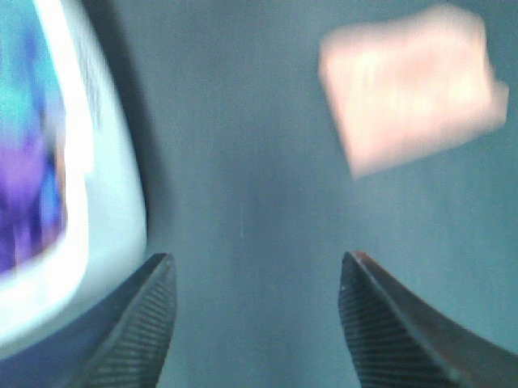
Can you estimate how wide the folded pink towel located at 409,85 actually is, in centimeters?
19.1 centimeters.

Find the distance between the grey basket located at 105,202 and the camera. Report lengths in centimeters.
31.0 centimeters.

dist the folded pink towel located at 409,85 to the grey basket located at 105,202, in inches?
13.7 inches.

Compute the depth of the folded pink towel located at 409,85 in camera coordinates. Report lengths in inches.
18.0 inches.

